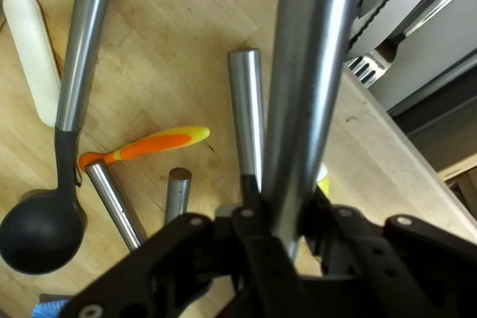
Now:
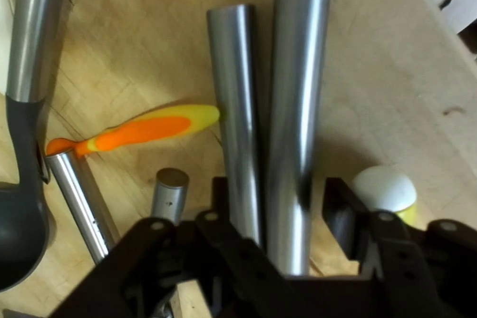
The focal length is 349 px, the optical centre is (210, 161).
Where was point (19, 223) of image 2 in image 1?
[59, 219]
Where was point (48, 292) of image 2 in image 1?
[81, 273]
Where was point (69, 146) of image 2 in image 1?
[99, 157]
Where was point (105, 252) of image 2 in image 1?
[133, 235]
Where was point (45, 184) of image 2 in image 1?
[78, 187]
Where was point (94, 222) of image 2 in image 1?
[122, 212]
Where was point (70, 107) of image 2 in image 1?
[97, 129]
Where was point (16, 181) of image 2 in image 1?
[53, 187]
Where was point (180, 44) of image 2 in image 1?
[178, 85]
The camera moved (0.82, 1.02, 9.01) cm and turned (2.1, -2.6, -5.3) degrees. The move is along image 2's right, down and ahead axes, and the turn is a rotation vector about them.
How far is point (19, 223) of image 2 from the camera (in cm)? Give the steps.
In image 1: (59, 219)
Lens distortion: small
Corrected for the turn = (59, 219) rotated by (-2.1, 2.6, 5.3) degrees = (71, 218)
Shift in x = 71 - 19 = 52 px
Pixels from centre = 71 - 210 = -139 px
Depth = (focal length * move right - pixels from centre * move ahead) / shift = (349 * 0.82 - (-139) * 9.01) / 52 = (286.18 - (-1252.39)) / 52 = 1538.57 / 52 = 29.6 cm
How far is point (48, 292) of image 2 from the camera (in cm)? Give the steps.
In image 1: (81, 273)
Lens distortion: small
Corrected for the turn = (81, 273) rotated by (-2.1, 2.6, 5.3) degrees = (87, 274)
Shift in x = 87 - 48 = 39 px
Pixels from centre = 87 - 210 = -123 px
Depth = (focal length * move right - pixels from centre * move ahead) / shift = (349 * 0.82 - (-123) * 9.01) / 39 = (286.18 - (-1108.23)) / 39 = 1394.41 / 39 = 35.8 cm
